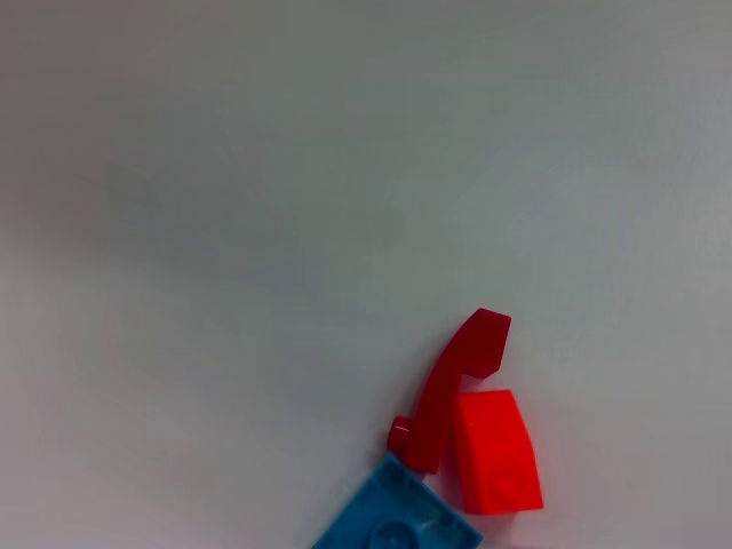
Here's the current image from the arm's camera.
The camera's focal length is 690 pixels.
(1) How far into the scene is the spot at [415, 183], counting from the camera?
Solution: 8.5 in
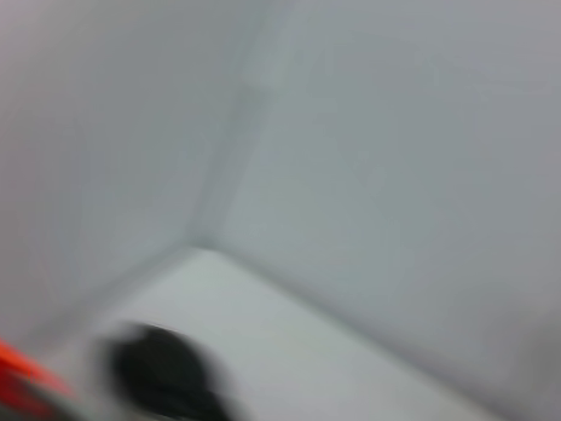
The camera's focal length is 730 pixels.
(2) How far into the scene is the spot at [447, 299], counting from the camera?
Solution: 32.4 in
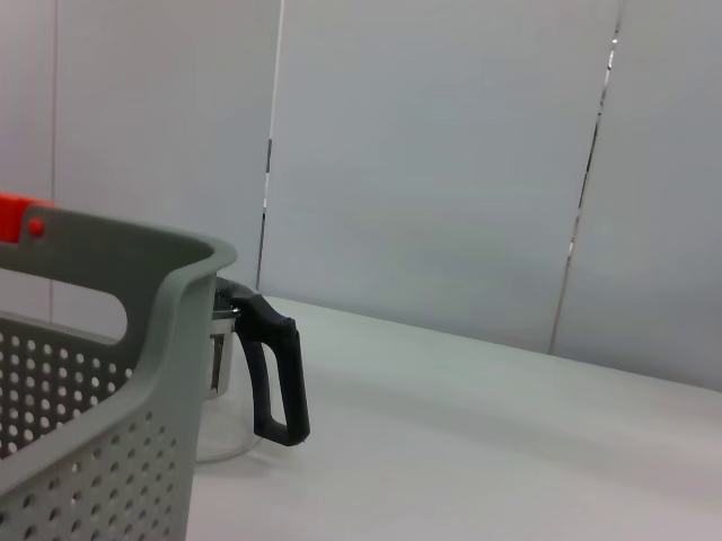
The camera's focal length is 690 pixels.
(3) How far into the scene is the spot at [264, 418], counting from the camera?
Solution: 19.7 in
